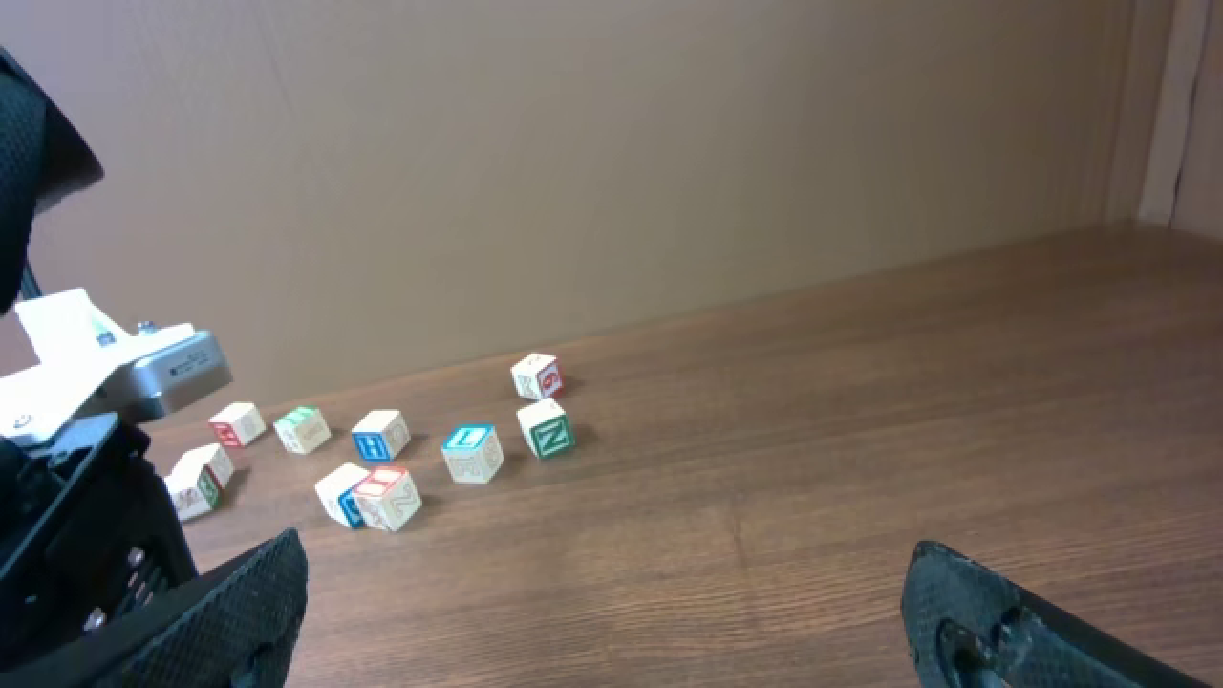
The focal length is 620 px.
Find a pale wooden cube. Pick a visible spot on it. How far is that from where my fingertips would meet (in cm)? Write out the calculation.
Where the fingertips would meet: at (604, 570), depth ≈ 9.5 cm
Pale wooden cube: at (385, 494), depth ≈ 40.9 cm
Forward = object depth - fingertip depth = 40.9 - 9.5 = 31.4 cm
Right of the fingertips ≈ -14.6 cm
Down from the fingertips ≈ 6.5 cm
Straight-line distance = √(forward² + right² + down²) = √(31.4² + (-14.6)² + 6.5²) = 35.2 cm
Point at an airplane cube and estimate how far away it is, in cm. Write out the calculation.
Position in the image: (472, 455)
Opposite edges: (464, 427), (482, 481)
Apparent span = √((482 - 464)² + (481 - 427)²) = 57 px
True span ≈ 4.1 cm
Depth = focal length · true span / apparent span = 620 · 4.1 / 57 = 44.6 cm
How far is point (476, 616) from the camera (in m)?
0.33
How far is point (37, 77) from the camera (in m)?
0.53
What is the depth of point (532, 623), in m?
0.32
